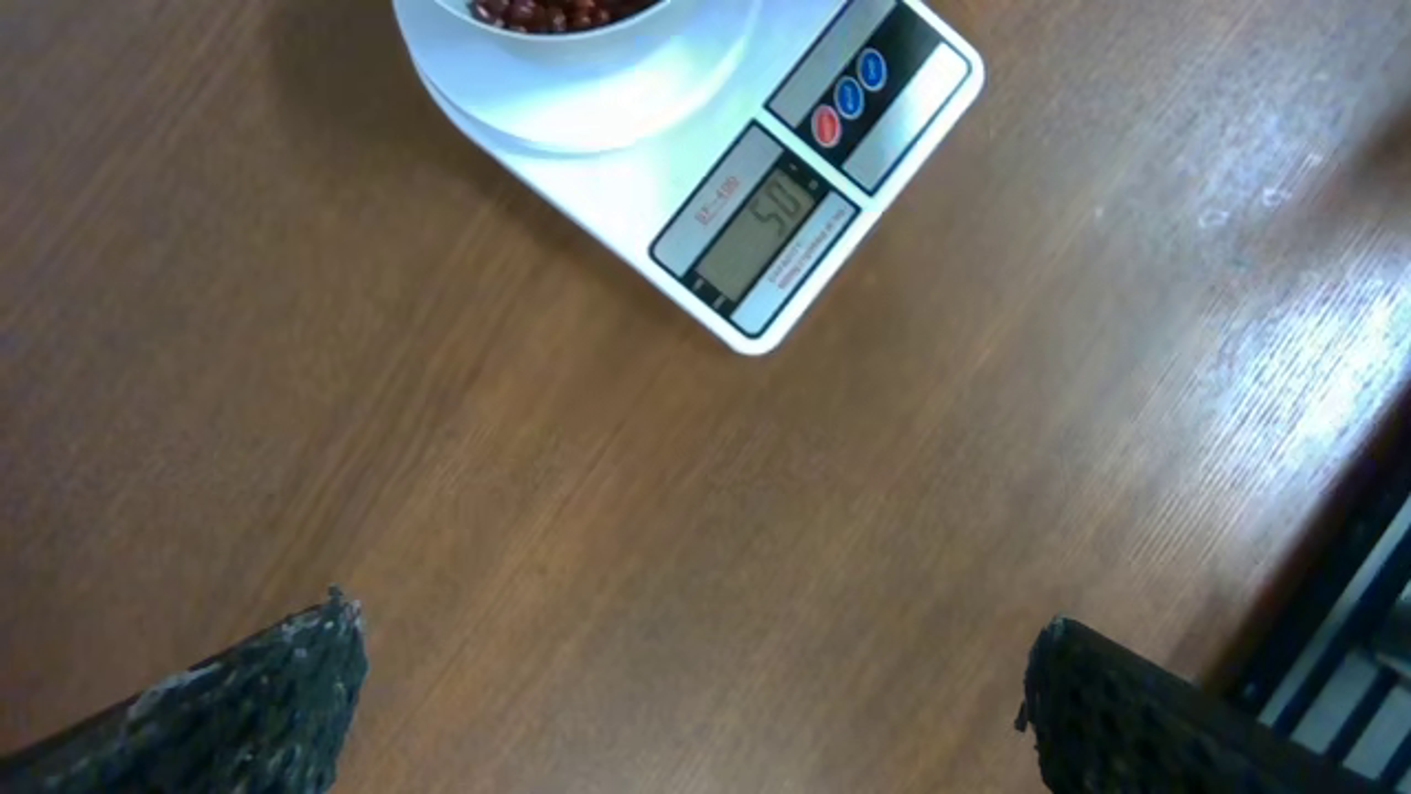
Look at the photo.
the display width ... 0.02 m
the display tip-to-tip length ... 0.05 m
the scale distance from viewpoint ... 0.28 m
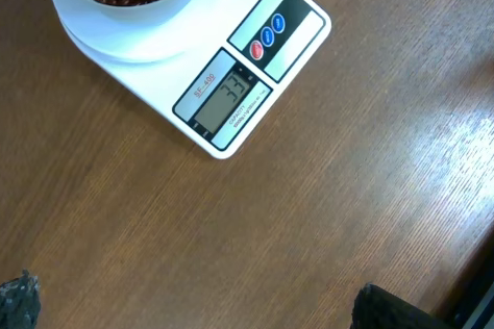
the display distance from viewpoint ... 0.28 m
